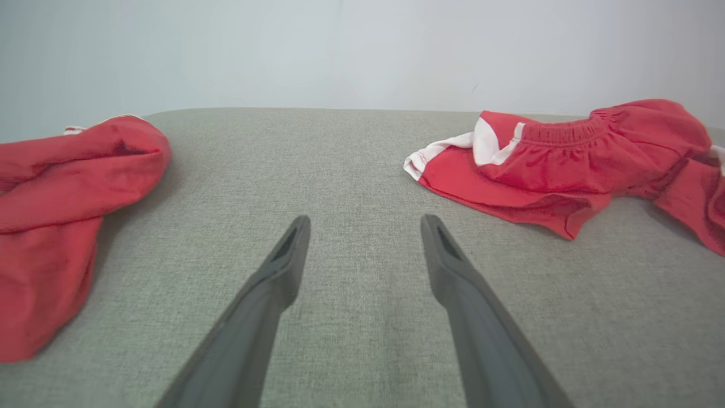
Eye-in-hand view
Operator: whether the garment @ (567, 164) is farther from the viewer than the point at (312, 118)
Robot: no
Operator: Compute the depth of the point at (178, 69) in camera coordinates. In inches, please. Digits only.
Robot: 21.4
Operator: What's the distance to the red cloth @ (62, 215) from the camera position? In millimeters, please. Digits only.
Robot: 166
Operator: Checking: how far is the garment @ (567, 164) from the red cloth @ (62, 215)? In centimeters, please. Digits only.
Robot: 36.5
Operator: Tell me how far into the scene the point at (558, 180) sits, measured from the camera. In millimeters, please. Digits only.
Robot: 219
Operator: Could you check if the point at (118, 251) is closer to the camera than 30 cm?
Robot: yes
